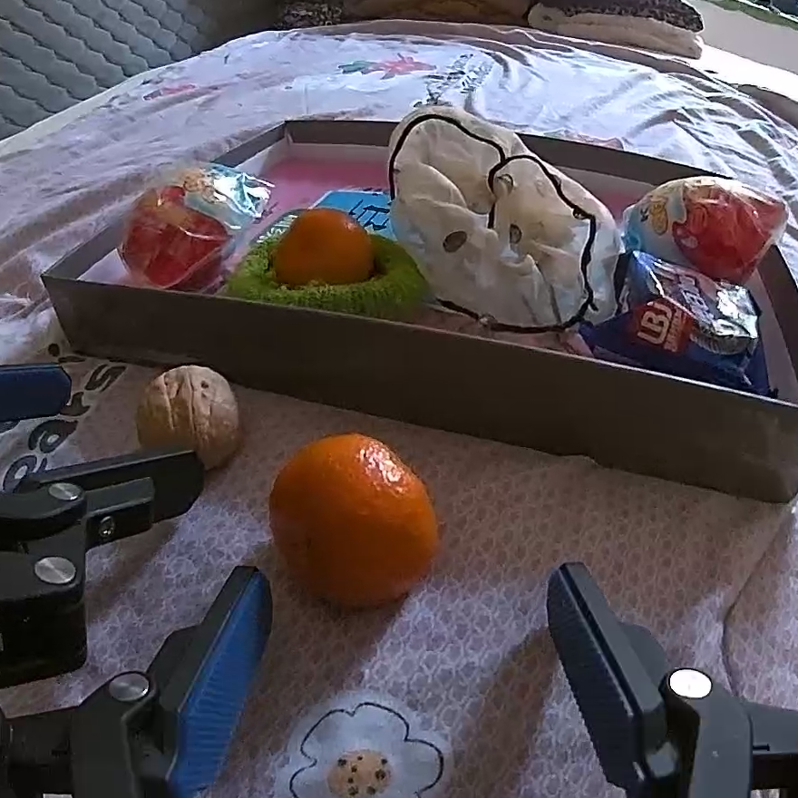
> If the arm reached for the image centre instead of the dark blue biscuit packet at x=683, y=323, which way would it be off from the dark blue biscuit packet at x=683, y=323, right or left?
left
> If I put my fingers on the left side of the orange at x=355, y=527, from the camera's view, are they between the orange at x=355, y=527 and the white drawstring pouch?
no
> If the robot turned its wrist camera as little as possible so that the dark blue biscuit packet at x=683, y=323 just slipped out of view, would it turn right or left?
left
> Measured horizontally, which is nearer the left border of the photo: the white drawstring pouch or the orange at x=355, y=527?
the orange
> Rotating the picture 90 degrees counterclockwise, which would sit farther left, the orange at x=355, y=527 or the white drawstring pouch?
the white drawstring pouch
> Dragging both straight at the camera, does the white drawstring pouch reach it before the orange at x=355, y=527?
no
